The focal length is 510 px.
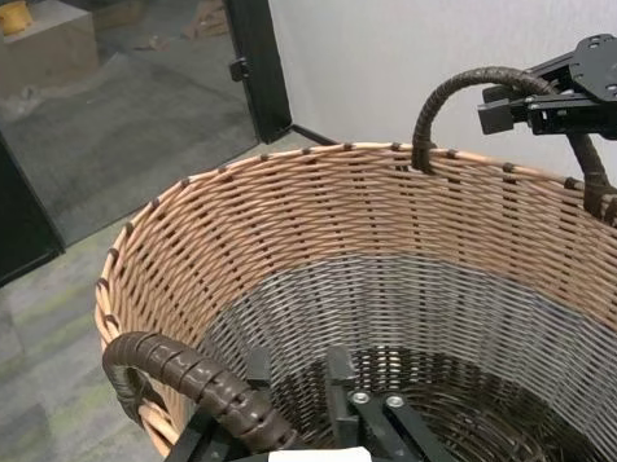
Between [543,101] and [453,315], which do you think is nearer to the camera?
[543,101]

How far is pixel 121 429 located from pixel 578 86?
1268 mm

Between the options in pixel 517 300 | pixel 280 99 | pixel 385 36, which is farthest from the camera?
pixel 280 99

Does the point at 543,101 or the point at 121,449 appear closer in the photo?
the point at 543,101

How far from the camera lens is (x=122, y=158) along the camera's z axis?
6.167ft

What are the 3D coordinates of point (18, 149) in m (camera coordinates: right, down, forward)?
(-0.970, -0.273, 1.615)

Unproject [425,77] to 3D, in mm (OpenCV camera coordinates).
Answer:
(332, -441, 1464)

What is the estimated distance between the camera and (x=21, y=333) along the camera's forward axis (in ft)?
5.093

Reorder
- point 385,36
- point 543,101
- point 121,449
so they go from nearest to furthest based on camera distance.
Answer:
point 543,101 < point 121,449 < point 385,36

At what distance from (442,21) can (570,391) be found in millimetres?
1123

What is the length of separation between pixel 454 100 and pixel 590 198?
3.753ft

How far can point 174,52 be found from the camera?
1814 mm

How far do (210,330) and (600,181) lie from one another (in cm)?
31.9

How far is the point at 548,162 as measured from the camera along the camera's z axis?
128.4cm

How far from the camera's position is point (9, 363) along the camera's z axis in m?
1.465

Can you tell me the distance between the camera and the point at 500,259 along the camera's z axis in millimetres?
425

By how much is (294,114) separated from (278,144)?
0.145 metres

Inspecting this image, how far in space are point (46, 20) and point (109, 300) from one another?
152.5 centimetres

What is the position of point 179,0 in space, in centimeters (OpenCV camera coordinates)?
(-45.4, -81.3, 172.8)

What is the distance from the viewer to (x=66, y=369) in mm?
1418

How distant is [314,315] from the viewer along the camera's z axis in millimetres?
502

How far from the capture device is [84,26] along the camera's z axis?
1574 millimetres

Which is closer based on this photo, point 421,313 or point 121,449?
point 421,313
